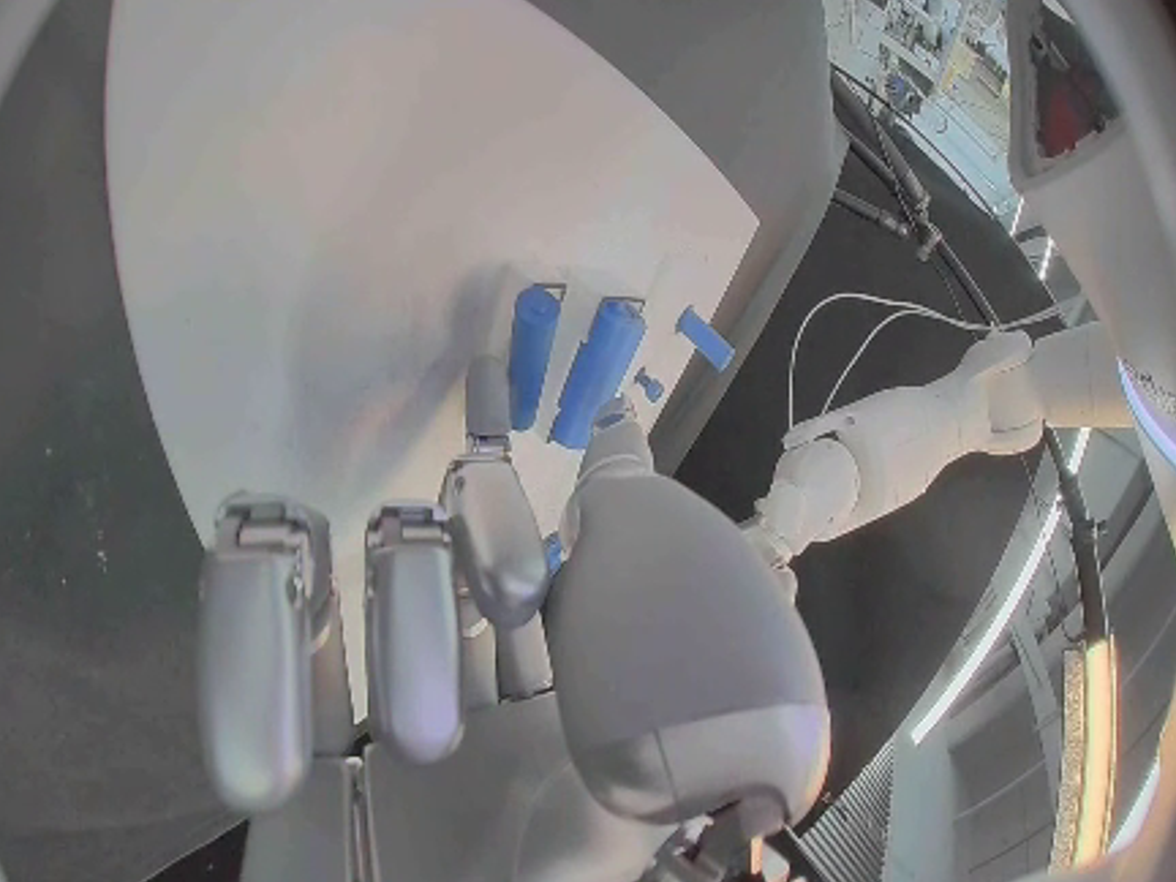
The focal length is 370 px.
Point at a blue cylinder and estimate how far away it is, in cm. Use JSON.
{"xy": [619, 330], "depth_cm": 14.8}
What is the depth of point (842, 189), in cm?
47.7
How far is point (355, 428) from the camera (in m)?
0.111
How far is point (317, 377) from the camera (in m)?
0.090
